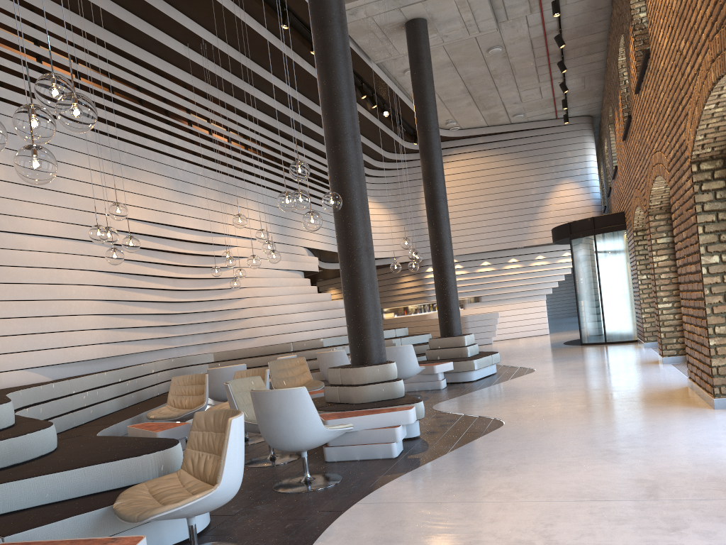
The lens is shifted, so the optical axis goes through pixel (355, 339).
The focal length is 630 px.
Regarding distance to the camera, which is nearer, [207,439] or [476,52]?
[207,439]

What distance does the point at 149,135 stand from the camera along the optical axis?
8.95 m

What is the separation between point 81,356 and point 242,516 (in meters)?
4.19

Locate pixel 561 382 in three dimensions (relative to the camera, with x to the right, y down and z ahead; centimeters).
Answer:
(282, 57, 855)

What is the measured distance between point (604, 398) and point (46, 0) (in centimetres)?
793

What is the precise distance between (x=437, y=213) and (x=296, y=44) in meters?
3.77

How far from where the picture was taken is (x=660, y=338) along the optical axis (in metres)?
9.31

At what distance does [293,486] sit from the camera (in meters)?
4.62

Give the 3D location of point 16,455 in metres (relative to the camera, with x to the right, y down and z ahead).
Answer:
(-2.02, 0.69, 3.73)

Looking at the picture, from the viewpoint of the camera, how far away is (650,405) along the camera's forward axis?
242 inches

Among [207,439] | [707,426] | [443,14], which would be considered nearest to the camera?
[207,439]

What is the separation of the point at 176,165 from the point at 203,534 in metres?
7.06

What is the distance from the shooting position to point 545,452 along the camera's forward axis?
4781mm

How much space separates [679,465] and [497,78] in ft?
39.3

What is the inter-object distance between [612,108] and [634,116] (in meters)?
4.39

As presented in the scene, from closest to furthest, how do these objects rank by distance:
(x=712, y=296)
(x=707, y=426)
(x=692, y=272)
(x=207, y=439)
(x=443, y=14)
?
(x=207, y=439), (x=707, y=426), (x=712, y=296), (x=692, y=272), (x=443, y=14)

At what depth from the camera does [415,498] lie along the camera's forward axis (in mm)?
3994

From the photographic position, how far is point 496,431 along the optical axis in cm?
576

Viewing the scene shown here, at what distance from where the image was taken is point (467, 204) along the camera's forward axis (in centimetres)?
1816

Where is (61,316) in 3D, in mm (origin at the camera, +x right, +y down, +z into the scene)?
(-3433, -280, 7289)

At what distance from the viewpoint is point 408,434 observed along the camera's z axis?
589 centimetres

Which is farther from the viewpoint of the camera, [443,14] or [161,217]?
[443,14]

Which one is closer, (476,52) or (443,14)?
(443,14)
